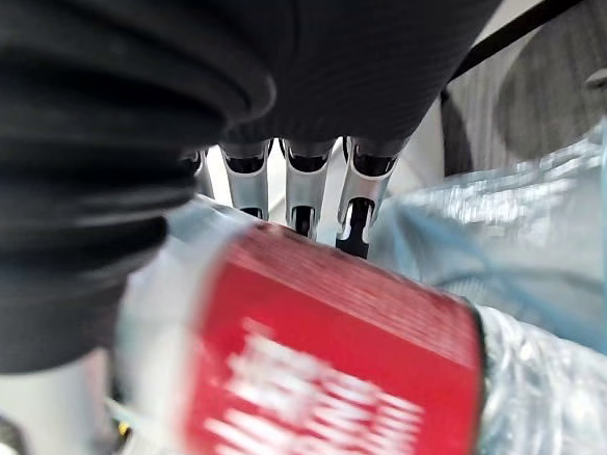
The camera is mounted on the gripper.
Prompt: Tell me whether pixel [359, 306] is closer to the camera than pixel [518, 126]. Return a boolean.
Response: True

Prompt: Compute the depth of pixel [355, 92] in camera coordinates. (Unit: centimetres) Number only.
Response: 6.7

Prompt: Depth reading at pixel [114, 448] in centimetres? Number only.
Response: 7.1

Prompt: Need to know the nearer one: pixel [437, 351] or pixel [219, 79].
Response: pixel [219, 79]

